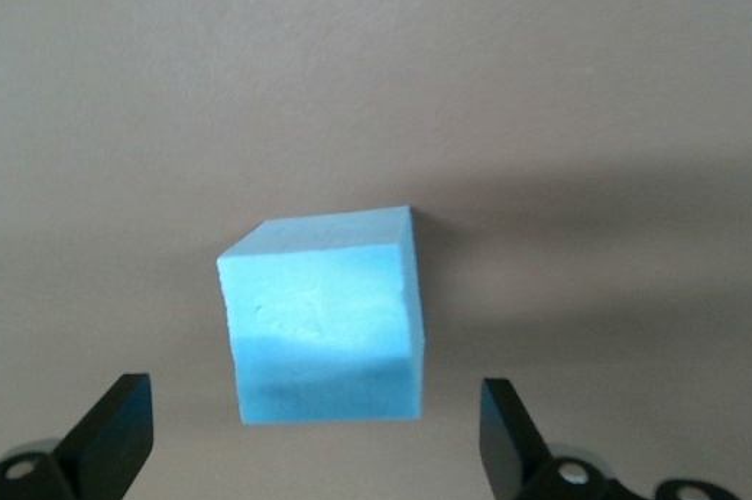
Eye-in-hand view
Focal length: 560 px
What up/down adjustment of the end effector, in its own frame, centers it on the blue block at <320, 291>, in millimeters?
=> up 28
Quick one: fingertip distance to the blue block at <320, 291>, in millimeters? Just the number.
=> 28
